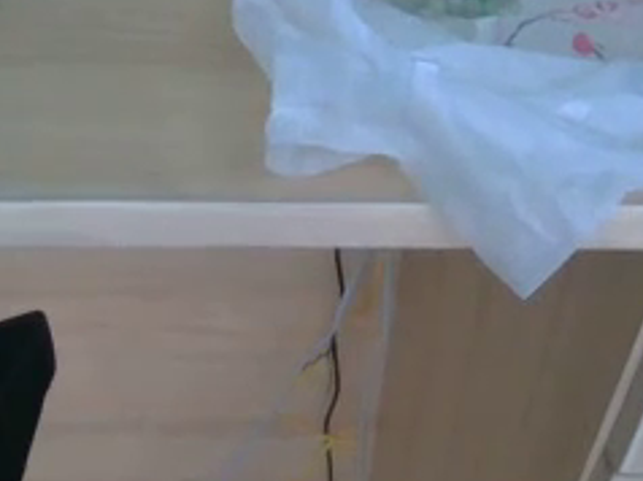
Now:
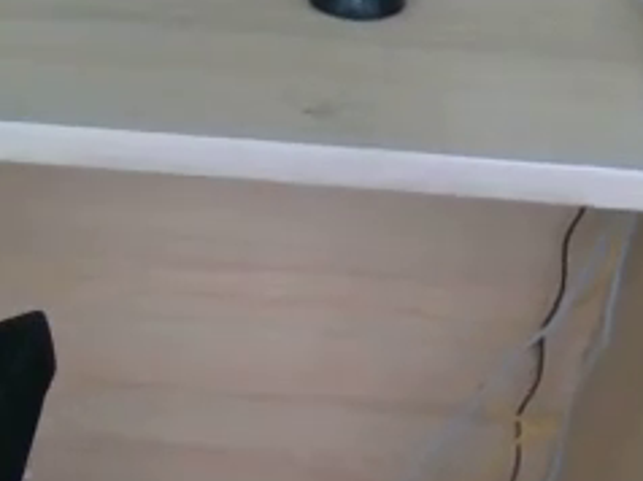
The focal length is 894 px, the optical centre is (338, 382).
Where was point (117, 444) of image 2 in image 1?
out of view
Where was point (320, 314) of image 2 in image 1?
[96, 339]
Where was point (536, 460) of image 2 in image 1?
[354, 470]
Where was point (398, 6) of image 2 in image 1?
out of view
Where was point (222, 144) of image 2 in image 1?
out of view
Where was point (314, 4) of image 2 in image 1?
out of view
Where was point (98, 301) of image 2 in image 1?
out of view
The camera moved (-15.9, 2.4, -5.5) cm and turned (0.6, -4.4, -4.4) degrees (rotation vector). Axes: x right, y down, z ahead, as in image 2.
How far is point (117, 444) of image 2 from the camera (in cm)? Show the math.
Same point in image 1: out of view, so can't triangulate
Estimated depth ≈ 118.9 cm
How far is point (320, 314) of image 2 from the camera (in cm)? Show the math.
Same point in image 1: (96, 339)
Lens distortion: small
Without the rotation = (96, 339) rotated by (-0.6, 4.4, 4.4) degrees = (172, 334)
Shift in x = 172 - 320 = -148 px
Pixels from centre = 172 - 338 = -166 px
Depth = (focal length × move right - pixels from centre × move ahead) / shift = (894 × (-15.9) - (-166) × (-5.5)) / (-148) = (-14214.6 - 913) / (-148) = -15127.6 / (-148) = 102.2 cm
